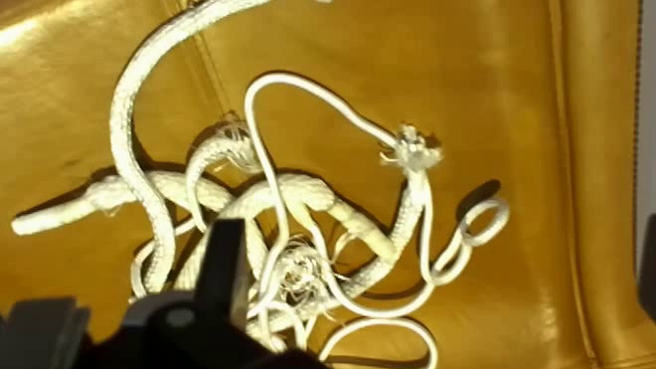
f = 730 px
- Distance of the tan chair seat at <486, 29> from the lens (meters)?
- 0.443 m.
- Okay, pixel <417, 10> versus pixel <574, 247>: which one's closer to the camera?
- Going with pixel <417, 10>.
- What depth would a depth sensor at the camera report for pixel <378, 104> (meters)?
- It's about 0.472 m away.
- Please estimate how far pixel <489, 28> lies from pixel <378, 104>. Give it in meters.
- It comes to 0.084 m.
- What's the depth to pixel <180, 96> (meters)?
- The depth is 0.467 m.
